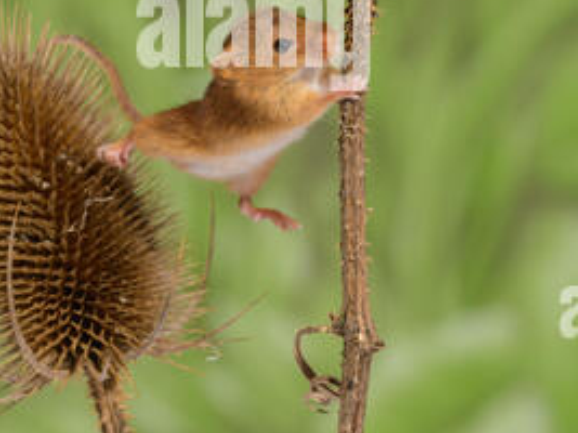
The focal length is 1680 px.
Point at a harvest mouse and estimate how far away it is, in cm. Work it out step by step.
Pixel: (241, 105)
Endpoints: (111, 163), (338, 53)
Apparent size = sqrt((338 - 111)^2 + (163 - 53)^2) = 252 px
Actual size: about 4.8 cm
Distance = focal length * actual size / apparent size = 1680 * 4.8 / 252 = 32.0 cm
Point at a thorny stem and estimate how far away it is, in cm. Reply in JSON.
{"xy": [353, 297], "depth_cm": 34.1}
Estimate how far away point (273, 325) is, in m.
0.473
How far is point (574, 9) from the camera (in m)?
0.493
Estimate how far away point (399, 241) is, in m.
0.484
